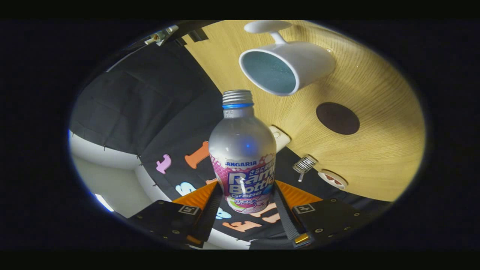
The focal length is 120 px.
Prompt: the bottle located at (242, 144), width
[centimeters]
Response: 5.5 centimeters

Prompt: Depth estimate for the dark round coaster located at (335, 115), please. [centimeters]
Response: 14.3 centimeters

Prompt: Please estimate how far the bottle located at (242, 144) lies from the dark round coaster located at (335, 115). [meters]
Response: 0.158 meters

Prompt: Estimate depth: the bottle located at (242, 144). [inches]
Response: 3.4 inches

